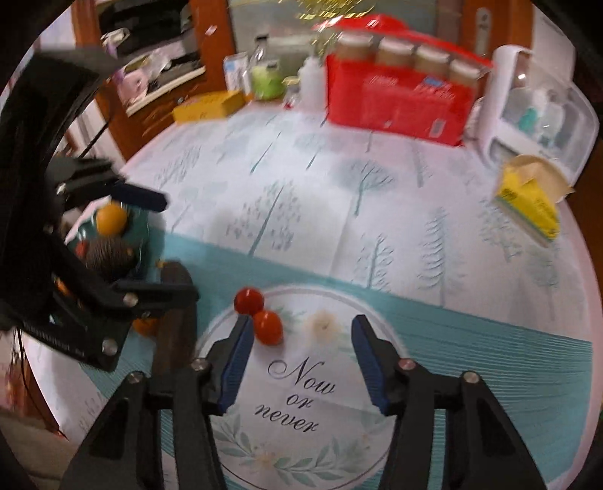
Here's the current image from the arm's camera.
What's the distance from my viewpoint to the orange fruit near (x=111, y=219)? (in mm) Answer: 241mm
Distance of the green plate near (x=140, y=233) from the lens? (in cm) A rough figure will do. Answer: 25cm
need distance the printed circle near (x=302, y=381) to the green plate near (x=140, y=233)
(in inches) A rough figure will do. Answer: 10in
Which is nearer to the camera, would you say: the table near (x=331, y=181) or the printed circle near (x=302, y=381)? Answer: the printed circle
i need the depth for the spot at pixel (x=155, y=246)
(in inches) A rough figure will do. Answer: 10in
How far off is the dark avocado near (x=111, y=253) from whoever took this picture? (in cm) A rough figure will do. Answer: 20cm
